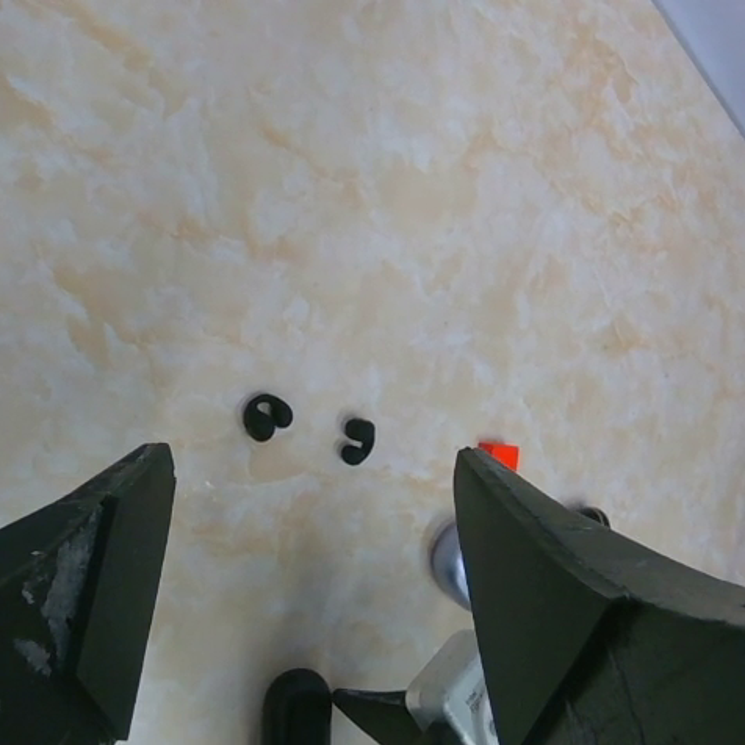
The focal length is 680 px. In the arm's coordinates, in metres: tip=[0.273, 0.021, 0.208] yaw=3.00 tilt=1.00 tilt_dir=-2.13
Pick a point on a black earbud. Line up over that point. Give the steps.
Black earbud: pixel (266, 413)
Where the gripper would land: (85, 421)
Error right in the image: about 0.093 m
Error up in the image: about 0.001 m
Image right, in the arm's axes = (cos(yaw), sin(yaw)) = (cos(3.00), sin(3.00)) = (-0.990, 0.141)
Image up, in the arm's axes = (-sin(yaw), cos(yaw)) = (-0.141, -0.990)
Move = error right * image right + error up * image up = 0.093 * (-0.990, 0.141) + 0.001 * (-0.141, -0.990) = (-0.092, 0.012) m
Target = tip + move = (0.273, 0.021) + (-0.092, 0.012) = (0.181, 0.033) m
Distance to move = sqrt((-0.092)^2 + 0.012^2) = 0.093 m
Lined up before the move (within 0.02 m)? 0.093 >= 0.02, so no
